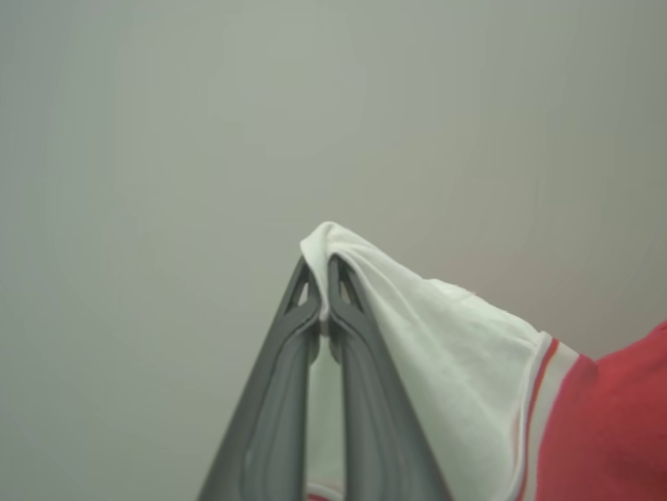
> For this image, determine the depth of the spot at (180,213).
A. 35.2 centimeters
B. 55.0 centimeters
A.
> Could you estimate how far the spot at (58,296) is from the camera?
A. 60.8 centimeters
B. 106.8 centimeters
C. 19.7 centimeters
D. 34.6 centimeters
D.
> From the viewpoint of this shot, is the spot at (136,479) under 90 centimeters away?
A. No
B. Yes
B.
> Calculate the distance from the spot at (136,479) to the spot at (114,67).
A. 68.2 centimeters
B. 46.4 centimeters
B.
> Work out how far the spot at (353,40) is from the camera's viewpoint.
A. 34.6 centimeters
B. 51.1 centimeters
A.
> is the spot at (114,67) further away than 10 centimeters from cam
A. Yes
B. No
A.
